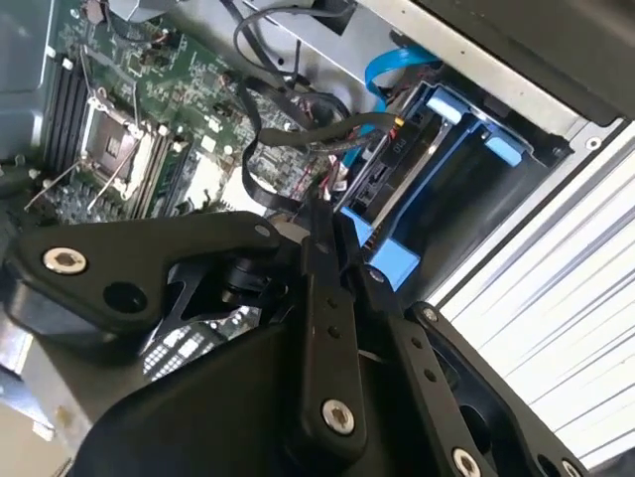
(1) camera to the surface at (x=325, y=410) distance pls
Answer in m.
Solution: 0.064 metres
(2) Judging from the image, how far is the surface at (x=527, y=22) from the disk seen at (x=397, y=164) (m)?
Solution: 0.078 metres
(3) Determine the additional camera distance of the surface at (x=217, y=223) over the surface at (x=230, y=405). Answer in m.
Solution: 0.037 metres
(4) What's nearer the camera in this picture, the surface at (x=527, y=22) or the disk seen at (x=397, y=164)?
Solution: the surface at (x=527, y=22)
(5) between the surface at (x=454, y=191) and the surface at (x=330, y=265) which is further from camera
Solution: the surface at (x=454, y=191)
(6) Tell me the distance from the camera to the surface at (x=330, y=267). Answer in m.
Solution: 0.108 metres
